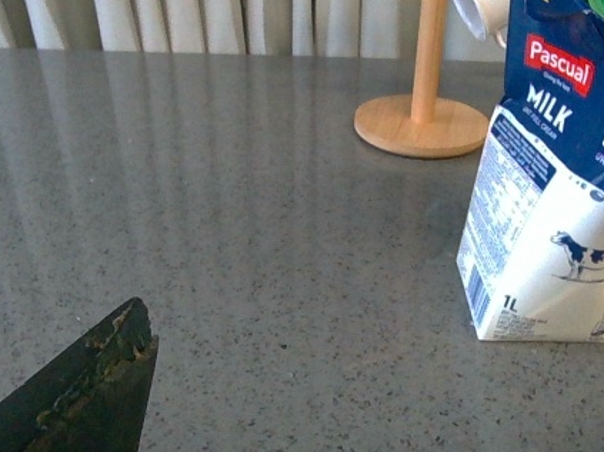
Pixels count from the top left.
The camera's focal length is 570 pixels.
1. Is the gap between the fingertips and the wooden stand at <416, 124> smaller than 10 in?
no
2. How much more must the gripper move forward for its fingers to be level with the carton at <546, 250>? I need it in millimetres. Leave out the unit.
133
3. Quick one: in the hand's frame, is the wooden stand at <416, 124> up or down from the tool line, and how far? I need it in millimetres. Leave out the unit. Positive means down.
142
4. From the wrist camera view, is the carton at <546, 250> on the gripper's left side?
no
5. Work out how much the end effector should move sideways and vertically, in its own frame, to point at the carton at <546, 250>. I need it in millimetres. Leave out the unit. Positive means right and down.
(91, 86)
